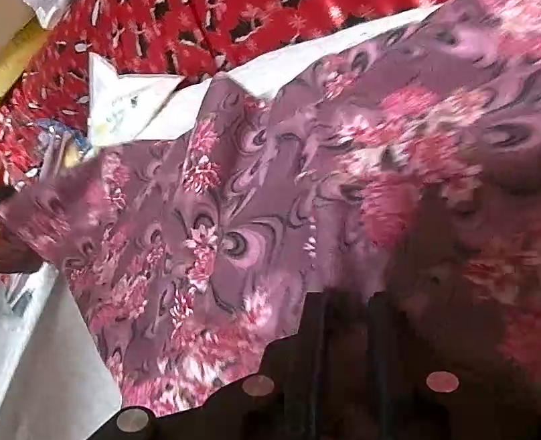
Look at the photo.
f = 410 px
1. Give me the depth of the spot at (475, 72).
~13.9 cm
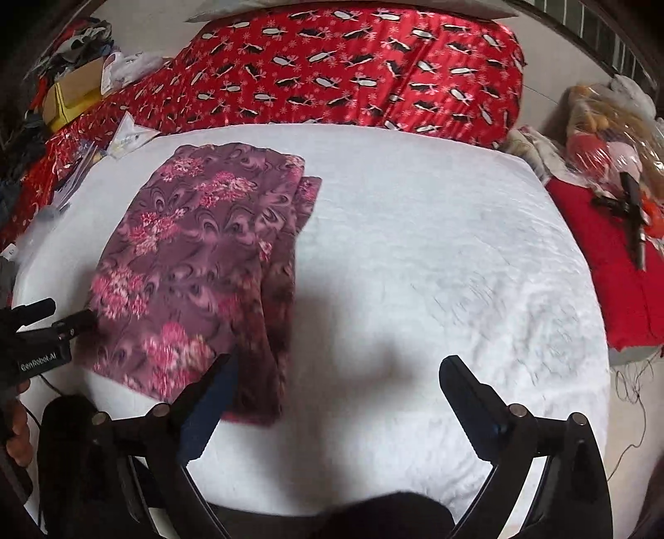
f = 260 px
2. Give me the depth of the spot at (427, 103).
~42.3 cm
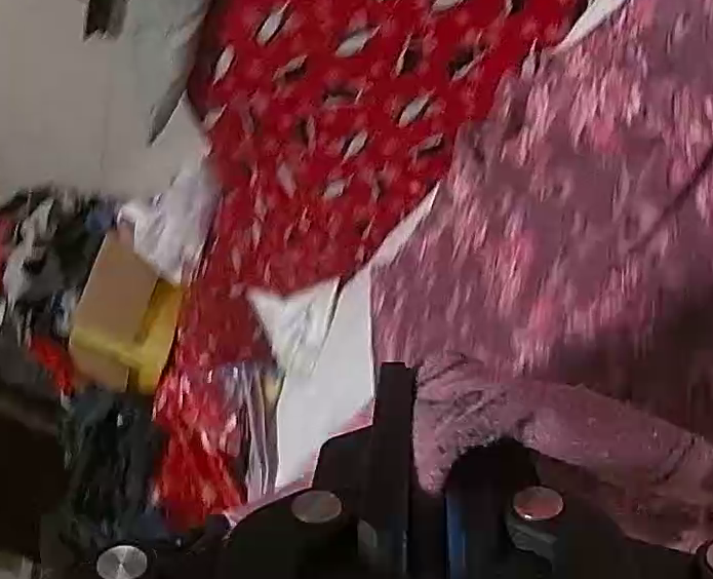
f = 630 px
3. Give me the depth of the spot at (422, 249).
~54.2 cm
